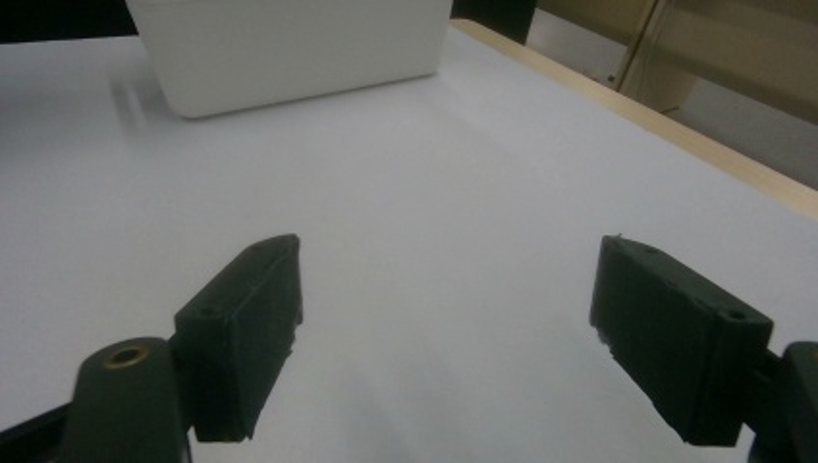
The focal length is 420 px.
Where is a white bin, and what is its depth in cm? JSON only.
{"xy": [245, 53], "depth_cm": 32.1}
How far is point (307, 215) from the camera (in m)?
0.268
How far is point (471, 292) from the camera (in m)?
0.231
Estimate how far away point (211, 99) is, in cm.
33.1
